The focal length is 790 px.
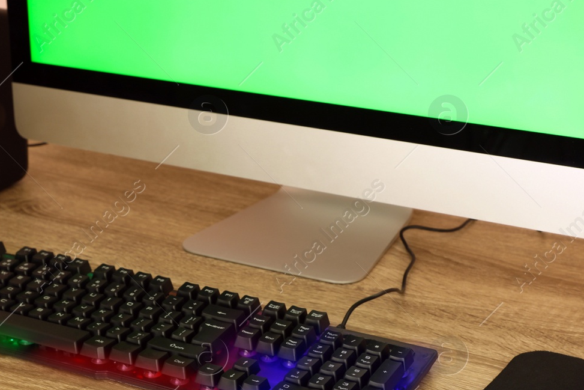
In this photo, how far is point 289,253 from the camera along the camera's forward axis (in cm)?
88

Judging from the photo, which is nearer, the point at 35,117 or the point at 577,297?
the point at 577,297

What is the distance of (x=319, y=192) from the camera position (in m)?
1.00

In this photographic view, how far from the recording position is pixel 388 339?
66cm

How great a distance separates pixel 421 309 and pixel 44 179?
23.6 inches

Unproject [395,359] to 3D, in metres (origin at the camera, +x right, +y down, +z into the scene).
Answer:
(0.08, 0.13, 0.63)

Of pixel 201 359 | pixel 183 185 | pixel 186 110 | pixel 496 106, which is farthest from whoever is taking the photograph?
pixel 183 185

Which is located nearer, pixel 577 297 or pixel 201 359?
pixel 201 359

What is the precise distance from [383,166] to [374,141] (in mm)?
28

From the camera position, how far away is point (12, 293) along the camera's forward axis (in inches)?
29.0

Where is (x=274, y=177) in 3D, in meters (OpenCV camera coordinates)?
(-0.02, -0.02, 0.88)

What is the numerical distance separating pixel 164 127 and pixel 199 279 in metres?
0.19

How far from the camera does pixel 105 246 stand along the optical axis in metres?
0.92

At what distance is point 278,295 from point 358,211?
0.21m

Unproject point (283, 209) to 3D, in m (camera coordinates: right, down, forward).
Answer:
(-0.01, 0.02, 1.00)

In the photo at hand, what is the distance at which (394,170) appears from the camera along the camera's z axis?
806mm

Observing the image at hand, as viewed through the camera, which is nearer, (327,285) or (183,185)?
(327,285)

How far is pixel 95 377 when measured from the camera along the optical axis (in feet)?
2.16

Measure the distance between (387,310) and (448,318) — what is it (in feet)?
0.20

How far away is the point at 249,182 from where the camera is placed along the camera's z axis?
1.12 meters

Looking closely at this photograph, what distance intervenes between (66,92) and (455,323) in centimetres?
54

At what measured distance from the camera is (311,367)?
61cm

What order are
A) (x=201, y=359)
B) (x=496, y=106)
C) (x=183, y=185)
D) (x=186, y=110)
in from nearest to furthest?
(x=201, y=359), (x=496, y=106), (x=186, y=110), (x=183, y=185)
